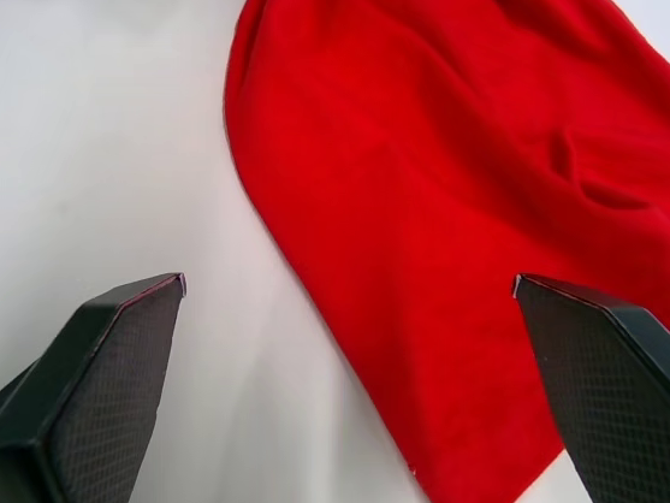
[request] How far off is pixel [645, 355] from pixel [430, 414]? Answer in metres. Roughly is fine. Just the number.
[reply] 0.08
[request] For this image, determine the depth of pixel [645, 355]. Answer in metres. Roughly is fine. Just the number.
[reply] 0.06
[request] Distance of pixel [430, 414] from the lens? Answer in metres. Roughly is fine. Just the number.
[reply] 0.13
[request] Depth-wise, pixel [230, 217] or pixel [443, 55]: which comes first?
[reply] pixel [230, 217]
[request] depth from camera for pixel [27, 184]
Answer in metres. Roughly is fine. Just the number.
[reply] 0.13
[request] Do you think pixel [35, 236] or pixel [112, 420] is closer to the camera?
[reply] pixel [112, 420]
